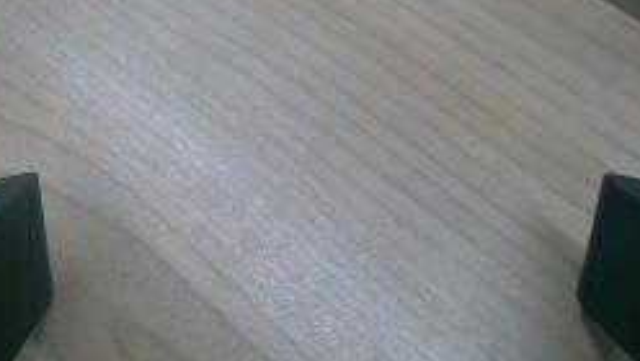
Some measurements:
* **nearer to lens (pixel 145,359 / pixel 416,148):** pixel 145,359
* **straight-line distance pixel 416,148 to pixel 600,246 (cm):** 3.9
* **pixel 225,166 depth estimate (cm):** 10.9
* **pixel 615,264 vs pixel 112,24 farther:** pixel 112,24
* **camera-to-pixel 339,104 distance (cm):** 11.7
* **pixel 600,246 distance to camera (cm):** 8.6
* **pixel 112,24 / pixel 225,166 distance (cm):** 4.5
